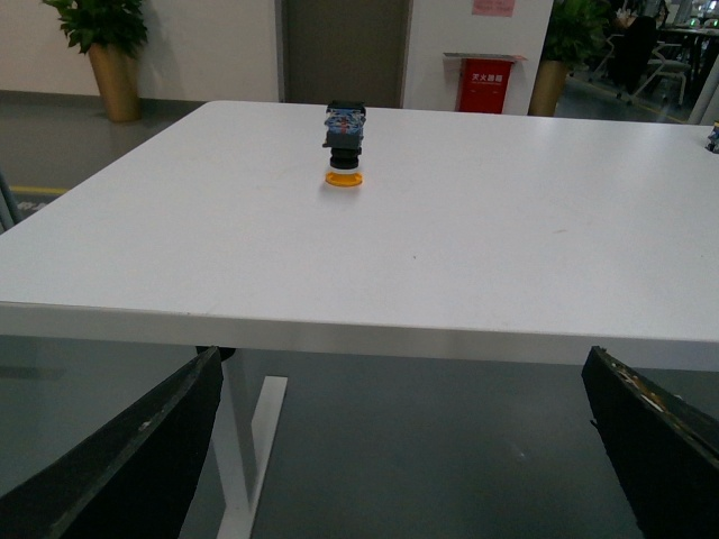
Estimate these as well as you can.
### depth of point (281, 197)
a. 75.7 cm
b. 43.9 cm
b

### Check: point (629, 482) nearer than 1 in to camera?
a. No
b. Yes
a

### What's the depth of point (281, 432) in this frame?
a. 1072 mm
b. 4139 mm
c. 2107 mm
a

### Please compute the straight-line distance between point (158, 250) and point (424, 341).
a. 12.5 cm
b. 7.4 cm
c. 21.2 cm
c

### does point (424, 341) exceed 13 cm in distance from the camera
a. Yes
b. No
a

